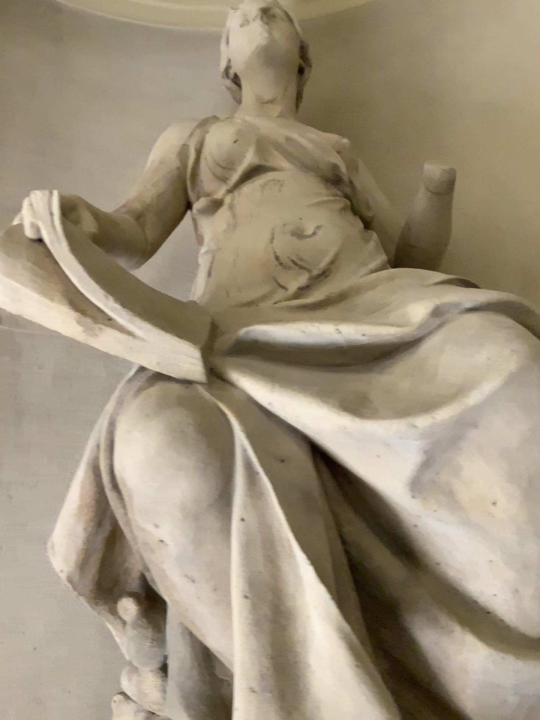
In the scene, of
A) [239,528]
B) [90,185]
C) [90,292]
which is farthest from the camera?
[90,185]

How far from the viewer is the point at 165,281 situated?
2588 millimetres

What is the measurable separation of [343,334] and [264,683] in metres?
0.63

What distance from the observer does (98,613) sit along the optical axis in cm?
144

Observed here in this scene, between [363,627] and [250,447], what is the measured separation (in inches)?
15.5

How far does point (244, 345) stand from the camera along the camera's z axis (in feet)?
4.26

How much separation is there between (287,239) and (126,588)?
1041mm

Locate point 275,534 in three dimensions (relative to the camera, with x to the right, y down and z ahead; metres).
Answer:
(0.01, 0.30, 1.04)

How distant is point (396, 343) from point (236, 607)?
563mm

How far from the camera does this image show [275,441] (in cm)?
109

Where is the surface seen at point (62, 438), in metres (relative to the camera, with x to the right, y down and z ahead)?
(-0.75, 0.29, 2.18)

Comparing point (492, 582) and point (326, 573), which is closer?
point (326, 573)

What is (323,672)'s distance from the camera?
3.03 feet

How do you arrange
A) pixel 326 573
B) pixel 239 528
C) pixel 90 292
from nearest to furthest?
pixel 326 573
pixel 239 528
pixel 90 292

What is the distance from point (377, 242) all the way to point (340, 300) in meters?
0.54

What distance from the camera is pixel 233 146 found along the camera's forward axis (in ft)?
6.59

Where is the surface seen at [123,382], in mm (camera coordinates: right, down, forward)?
(-297, 49, 1220)

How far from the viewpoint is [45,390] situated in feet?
7.27

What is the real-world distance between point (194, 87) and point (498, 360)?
2640 millimetres

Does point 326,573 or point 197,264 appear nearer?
point 326,573

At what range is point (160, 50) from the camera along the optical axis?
3.16 meters

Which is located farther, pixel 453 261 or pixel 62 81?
pixel 62 81

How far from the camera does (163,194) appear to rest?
2072mm
